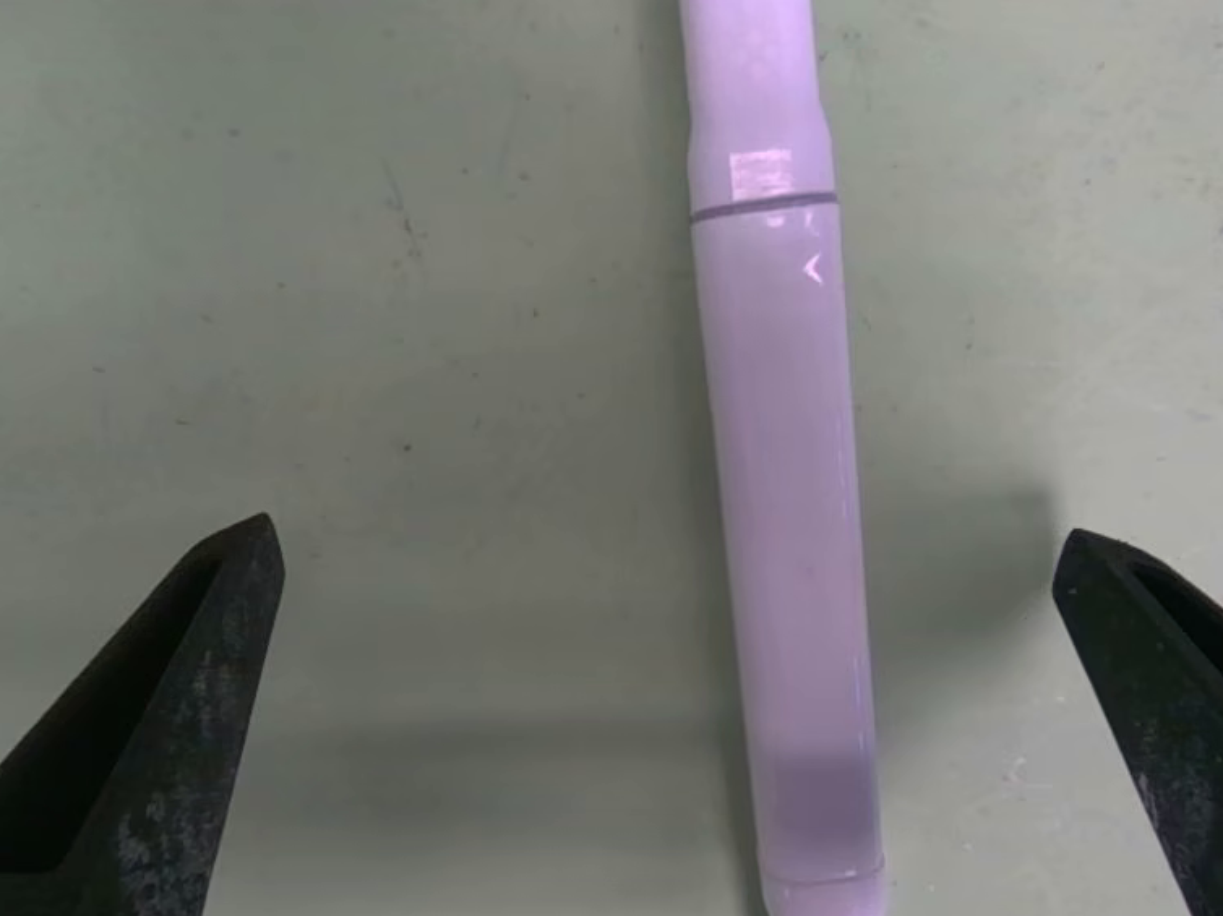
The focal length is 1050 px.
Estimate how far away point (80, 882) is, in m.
0.073
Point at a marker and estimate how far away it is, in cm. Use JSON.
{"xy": [761, 180], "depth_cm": 11.0}
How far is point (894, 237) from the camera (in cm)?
12.5
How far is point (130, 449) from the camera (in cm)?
13.5
